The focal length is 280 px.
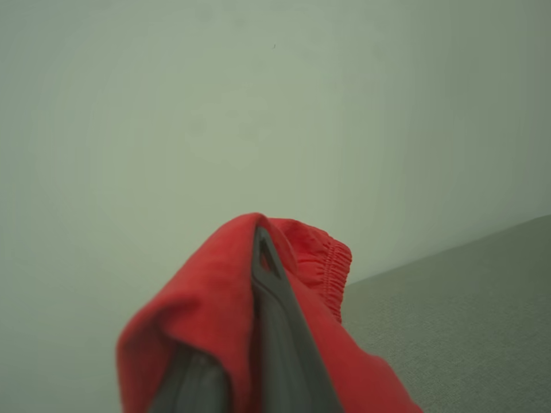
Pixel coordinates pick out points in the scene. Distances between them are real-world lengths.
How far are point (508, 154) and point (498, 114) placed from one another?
11.8 centimetres

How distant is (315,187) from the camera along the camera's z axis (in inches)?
24.80

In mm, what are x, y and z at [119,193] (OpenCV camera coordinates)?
(-296, -26, 515)

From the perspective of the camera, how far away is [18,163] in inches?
18.04

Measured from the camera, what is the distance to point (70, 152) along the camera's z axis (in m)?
0.481

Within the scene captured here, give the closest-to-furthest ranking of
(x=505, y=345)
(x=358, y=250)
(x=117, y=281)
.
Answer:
(x=505, y=345) → (x=117, y=281) → (x=358, y=250)

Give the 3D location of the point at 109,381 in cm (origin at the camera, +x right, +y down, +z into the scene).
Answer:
(-36.0, 38.0, 55.0)

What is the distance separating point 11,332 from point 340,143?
2.565 ft

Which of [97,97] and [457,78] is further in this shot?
[457,78]

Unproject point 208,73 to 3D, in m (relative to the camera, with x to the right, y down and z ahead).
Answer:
(-0.125, -0.249, 0.531)

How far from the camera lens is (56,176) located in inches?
18.88

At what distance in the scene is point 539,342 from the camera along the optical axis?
0.307 m

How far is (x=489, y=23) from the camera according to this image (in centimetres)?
71.4

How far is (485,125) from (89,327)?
41.53 inches

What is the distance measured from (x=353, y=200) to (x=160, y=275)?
1.506 feet

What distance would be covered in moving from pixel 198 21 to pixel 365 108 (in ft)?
1.239

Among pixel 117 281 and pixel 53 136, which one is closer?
pixel 53 136

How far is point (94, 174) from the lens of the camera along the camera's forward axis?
19.61 inches

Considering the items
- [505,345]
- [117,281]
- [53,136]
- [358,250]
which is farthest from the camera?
[358,250]

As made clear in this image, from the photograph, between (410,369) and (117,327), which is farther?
(117,327)

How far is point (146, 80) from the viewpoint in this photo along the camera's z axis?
0.502 meters

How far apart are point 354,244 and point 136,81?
569 mm

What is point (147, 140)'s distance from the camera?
51.8 cm
